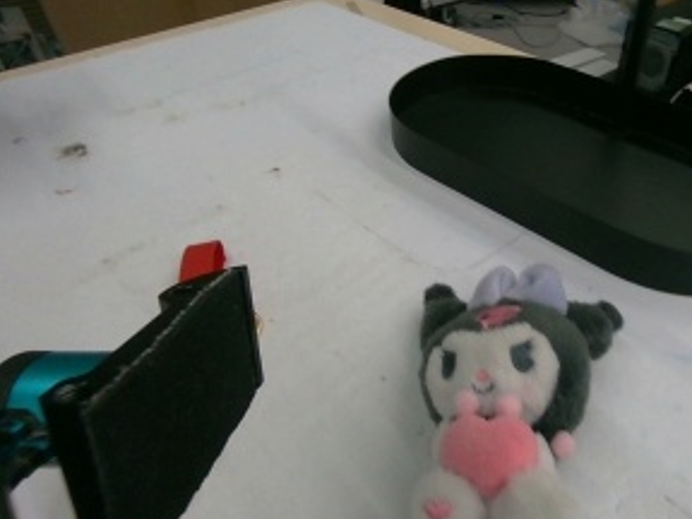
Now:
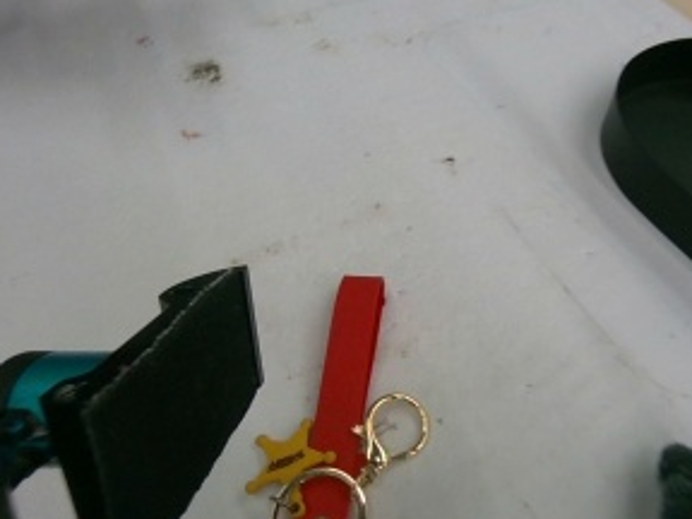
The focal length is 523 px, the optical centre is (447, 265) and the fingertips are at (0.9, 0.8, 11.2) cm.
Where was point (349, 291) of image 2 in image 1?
[192, 255]
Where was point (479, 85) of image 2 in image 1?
[298, 121]
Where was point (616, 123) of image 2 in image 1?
[395, 122]
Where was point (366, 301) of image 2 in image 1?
[206, 258]
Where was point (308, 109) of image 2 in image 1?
[161, 159]
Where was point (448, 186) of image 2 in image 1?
[274, 185]
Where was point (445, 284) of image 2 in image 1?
[274, 242]
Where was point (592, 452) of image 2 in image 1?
[385, 314]
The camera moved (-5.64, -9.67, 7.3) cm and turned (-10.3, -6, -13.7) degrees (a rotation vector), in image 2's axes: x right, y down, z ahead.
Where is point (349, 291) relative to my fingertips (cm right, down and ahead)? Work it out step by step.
Same point in image 1: (192, 255)
Lens distortion: small
Corrected for the turn = (192, 255) rotated by (10.3, 6, 13.7) degrees = (270, 109)
Shift in y = 109 − 291 = -182 px
Pixels from centre = 109 − 265 = -156 px
Depth = (focal length × move down − pixels from centre × move ahead) ÷ shift = (523 × (-9.67) − (-156) × 7.3) ÷ (-182) = (-5057.41 − (-1138.8)) ÷ (-182) = -3918.61 ÷ (-182) = 21.5 cm
Right of the camera = (x − centre x) × depth ÷ focal length = (349 − 447) × 21.5 ÷ 523 = -4.0 cm
Down from the camera = (y − centre y) × depth ÷ focal length = (291 − 265) × 21.5 ÷ 523 = 1.1 cm
From the fingertips = (right, down, depth) − fingertips = (-4.0, 1.1, 21.5) − (0.9, 0.8, 11.2) = (-4.9, 0.3, 10.3) cm
Between the fingers? no
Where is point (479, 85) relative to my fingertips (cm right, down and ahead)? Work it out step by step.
Same point in image 1: (298, 121)
Lens distortion: small
Corrected for the turn = (298, 121) rotated by (10.3, 6, 13.7) degrees = (398, -9)
Shift in y = -9 − 85 = -94 px
Pixels from centre = -9 − 265 = -274 px
Depth = (focal length × move down − pixels from centre × move ahead) ÷ shift = (523 × (-9.67) − (-274) × 7.3) ÷ (-94) = (-5057.41 − (-2000.2)) ÷ (-94) = -3057.21 ÷ (-94) = 32.5 cm
Right of the camera = (x − centre x) × depth ÷ focal length = (479 − 447) × 32.5 ÷ 523 = 2.0 cm
Down from the camera = (y − centre y) × depth ÷ focal length = (85 − 265) × 32.5 ÷ 523 = -11.2 cm
From the fingertips = (right, down, depth) − fingertips = (2.0, -11.2, 32.5) − (0.9, 0.8, 11.2) = (1.1, -12.0, 21.3) cm
Between the fingers? no
